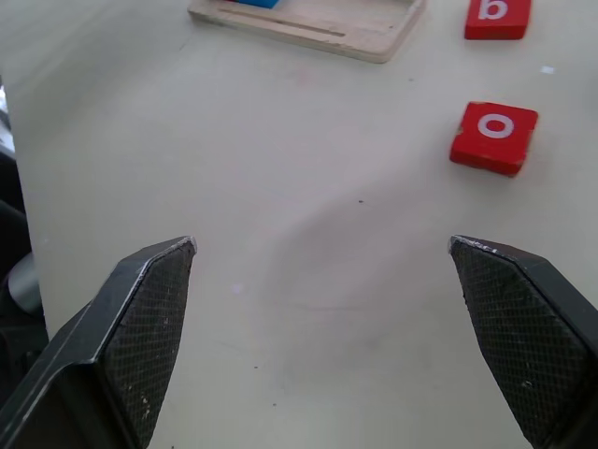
i need the depth for the point at (x=244, y=280)
Measure in mm.

Depth: 169 mm.

Quick one: the point at (x=513, y=166) nearer the lens than the point at (x=385, y=40)? (Y/N)

Y

Tell me the distance from the viewpoint to the point at (x=453, y=180). Measure in mm.

The depth is 161 mm.

Which is farther from the spot the photo was taken from, the point at (x=192, y=17) or the point at (x=494, y=49)?

The point at (x=192, y=17), I'd say.

Could you estimate how far the point at (x=37, y=84) is from the camera (mm)?

307 mm.

How far apart, point to point, are the point at (x=513, y=166) and the point at (x=192, y=17) (mm)?

Best guess: 251 mm.

What is the Euclidean distance between the point at (x=244, y=280) and the point at (x=453, y=180) (mm)?

Close to 103 mm.

